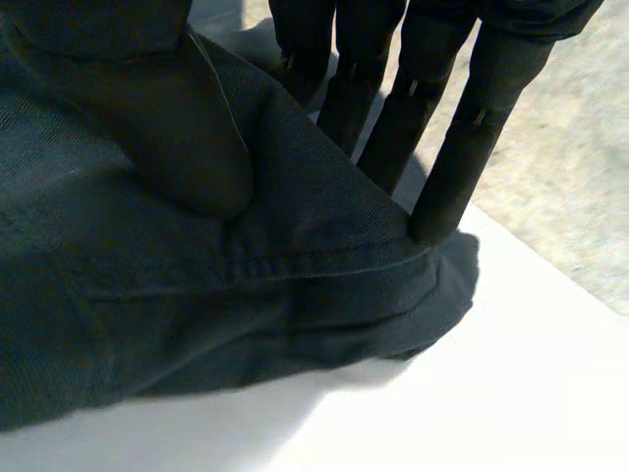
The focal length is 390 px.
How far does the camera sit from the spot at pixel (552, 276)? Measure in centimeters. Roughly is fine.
About 47 centimeters.
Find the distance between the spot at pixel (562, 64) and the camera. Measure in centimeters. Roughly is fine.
About 50 centimeters.
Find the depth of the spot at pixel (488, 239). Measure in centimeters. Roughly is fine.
About 44 centimeters.
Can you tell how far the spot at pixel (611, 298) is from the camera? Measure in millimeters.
About 520 millimeters.
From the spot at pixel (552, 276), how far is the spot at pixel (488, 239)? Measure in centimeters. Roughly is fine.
About 10 centimeters.
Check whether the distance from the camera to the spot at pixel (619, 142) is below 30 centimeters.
No.
